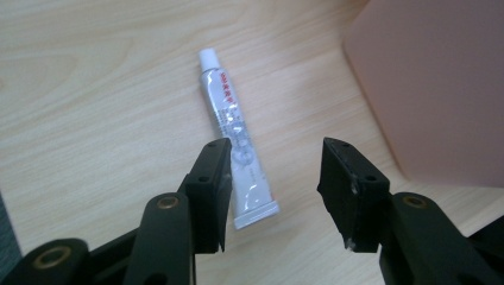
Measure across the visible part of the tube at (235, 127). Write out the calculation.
Actual size ~ 11.0 cm
Edges: (222, 67), (257, 219)
Size in pixels = sqrt((257 - 222)**2 + (219 - 67)**2) = 156 px
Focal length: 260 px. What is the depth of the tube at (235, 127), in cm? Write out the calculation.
Depth = focal length * actual size / size in pixels = 260 * 11.0 / 156 = 18.3 cm
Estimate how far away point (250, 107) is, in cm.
20.2
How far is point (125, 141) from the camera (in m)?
0.18
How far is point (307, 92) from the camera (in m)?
0.21
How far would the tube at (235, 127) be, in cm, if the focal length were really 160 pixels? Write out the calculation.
Depth = focal length * actual size / size in pixels = 160 * 11.0 / 156 = 11.3 cm
